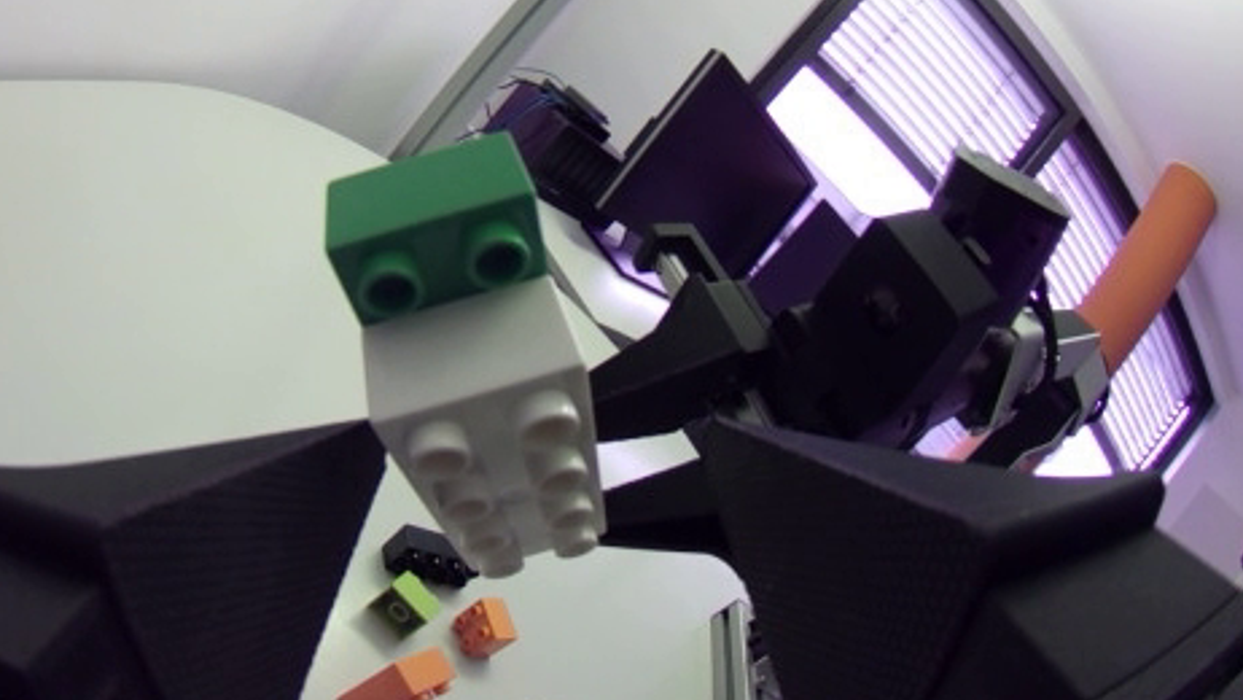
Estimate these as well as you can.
Prompt: Turn the image a quarter turn counterclockwise. Which of the orange brick @ (410, 682) or the green brick @ (434, 240) would then be further right?
Response: The orange brick.

Prompt: Sliding a ruler held flat across the picture from its top edge downward, which of the orange brick @ (410, 682) or the green brick @ (434, 240) does the ruler reach first?
Response: The green brick.

